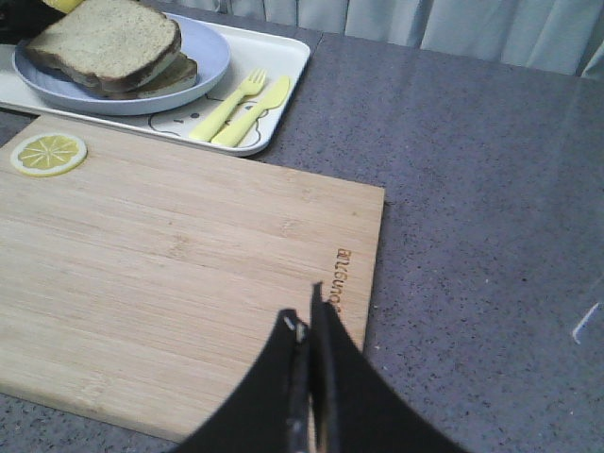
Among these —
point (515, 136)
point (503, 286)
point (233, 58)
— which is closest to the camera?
point (503, 286)

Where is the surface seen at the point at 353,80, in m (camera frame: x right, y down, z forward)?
(0.069, -0.172, 0.594)

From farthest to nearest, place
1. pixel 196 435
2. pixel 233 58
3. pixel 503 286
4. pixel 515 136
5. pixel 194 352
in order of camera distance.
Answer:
pixel 233 58, pixel 515 136, pixel 503 286, pixel 194 352, pixel 196 435

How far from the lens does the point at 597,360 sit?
0.324m

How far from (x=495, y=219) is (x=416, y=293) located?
127 mm

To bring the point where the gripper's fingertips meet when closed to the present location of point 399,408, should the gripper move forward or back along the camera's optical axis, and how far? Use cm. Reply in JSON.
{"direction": "back", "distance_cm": 4.5}

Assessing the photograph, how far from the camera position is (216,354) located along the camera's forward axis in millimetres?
281

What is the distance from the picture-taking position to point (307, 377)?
3.59 inches

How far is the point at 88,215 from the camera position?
35.5 cm

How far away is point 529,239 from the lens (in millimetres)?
408

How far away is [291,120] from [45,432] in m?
0.364

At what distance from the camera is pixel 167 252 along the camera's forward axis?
0.335m

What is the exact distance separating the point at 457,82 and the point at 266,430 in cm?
62.6

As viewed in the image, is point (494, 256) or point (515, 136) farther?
point (515, 136)

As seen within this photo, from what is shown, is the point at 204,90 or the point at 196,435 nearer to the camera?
the point at 196,435

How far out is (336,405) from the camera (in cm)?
7.3

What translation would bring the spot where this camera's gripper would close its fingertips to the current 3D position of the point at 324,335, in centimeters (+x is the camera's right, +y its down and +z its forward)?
(0.2, -0.7, -2.1)

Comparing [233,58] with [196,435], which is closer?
[196,435]

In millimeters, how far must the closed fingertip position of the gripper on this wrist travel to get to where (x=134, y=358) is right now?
194

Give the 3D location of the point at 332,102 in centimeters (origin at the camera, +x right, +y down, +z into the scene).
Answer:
(4.0, -13.4, 54.9)

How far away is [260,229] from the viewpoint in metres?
0.360

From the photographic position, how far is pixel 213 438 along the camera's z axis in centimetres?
6.5

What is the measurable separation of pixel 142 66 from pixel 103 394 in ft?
1.047

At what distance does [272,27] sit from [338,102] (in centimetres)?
22.6

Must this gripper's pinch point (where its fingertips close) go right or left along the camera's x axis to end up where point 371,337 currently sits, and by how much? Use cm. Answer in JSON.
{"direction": "right", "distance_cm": 4.7}

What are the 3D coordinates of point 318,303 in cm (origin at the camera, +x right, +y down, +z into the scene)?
(0.5, 2.1, 11.3)

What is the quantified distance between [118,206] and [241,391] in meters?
0.318
